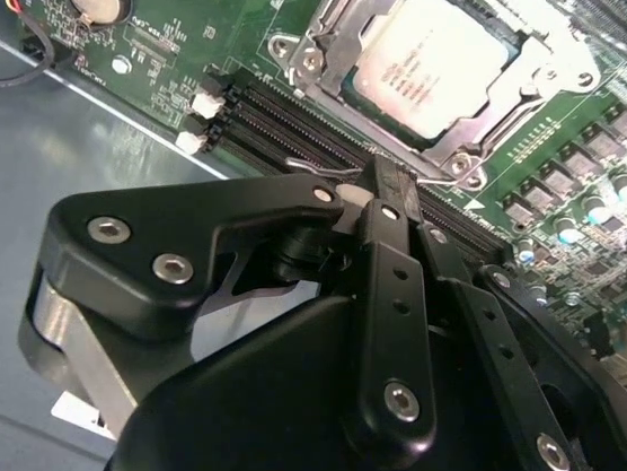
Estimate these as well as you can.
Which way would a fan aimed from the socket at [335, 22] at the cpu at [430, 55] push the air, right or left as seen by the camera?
Right.
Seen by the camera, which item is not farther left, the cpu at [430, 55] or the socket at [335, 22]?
The cpu.
